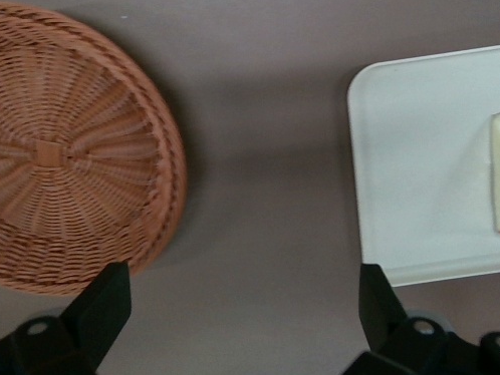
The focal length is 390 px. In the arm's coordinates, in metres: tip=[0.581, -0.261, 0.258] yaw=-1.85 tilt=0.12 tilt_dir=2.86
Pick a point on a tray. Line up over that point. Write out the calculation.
Tray: at (406, 168)
Where the gripper would land: (263, 125)
Offset right in the picture ≈ 0.154 m
Offset up in the picture ≈ -0.052 m
Picture right, in the arm's axes = (cos(yaw), sin(yaw)) = (cos(-1.85), sin(-1.85)) = (-0.276, -0.961)
Picture up, in the arm's axes = (-sin(yaw), cos(yaw)) = (0.961, -0.276)
Move = offset right × picture right + offset up × picture up = 0.154 × (-0.276, -0.961) + (-0.052) × (0.961, -0.276) = (-0.092, -0.134) m
Target = tip + move = (0.581, -0.261) + (-0.092, -0.134) = (0.489, -0.395) m
Length of the move = √((-0.092)² + (-0.134)²) = 0.163 m
Lined up before the move (within 0.02 m)? 0.163 ≥ 0.02, so no
